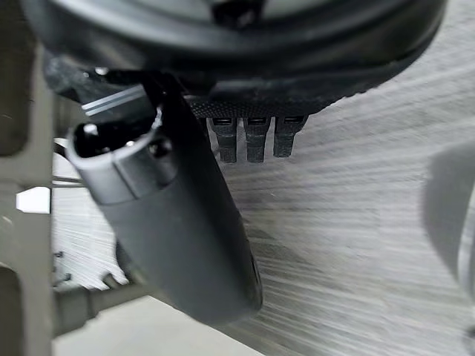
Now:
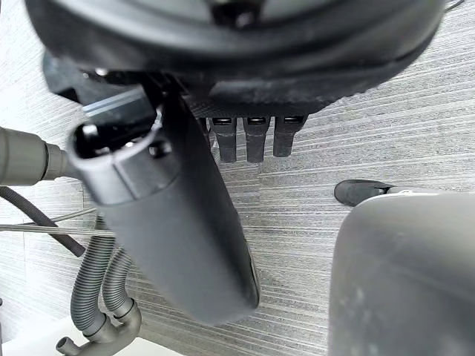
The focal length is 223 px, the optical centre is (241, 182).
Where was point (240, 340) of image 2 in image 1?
[268, 318]
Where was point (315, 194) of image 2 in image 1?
[341, 170]
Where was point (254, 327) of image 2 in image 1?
[280, 304]
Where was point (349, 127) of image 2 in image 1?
[377, 98]
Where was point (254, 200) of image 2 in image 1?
[281, 179]
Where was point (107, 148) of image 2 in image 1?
on the gripper
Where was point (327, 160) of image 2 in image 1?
[354, 134]
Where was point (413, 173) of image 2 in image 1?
[449, 140]
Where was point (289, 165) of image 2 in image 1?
[316, 142]
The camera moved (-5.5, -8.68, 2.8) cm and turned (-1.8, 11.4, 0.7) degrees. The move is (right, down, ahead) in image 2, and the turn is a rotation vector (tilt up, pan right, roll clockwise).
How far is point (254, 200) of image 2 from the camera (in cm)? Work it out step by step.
In image 1: (281, 179)
Lens distortion: small
Without the rotation = (281, 179) rotated by (1.8, -11.4, -0.7) degrees = (236, 172)
Shift in y = 172 − 200 = -28 px
Pixels from centre = 172 − 182 = -10 px
Depth = (focal length × move down − pixels from centre × move ahead) ÷ shift = (223 × (-8.68) − (-10) × 2.8) ÷ (-28) = (-1935.64 − (-28)) ÷ (-28) = -1907.64 ÷ (-28) = 68.1 cm
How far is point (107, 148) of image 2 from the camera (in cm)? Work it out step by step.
In image 1: it moves with the camera, so can't triangulate
Estimated depth ≈ 5.3 cm
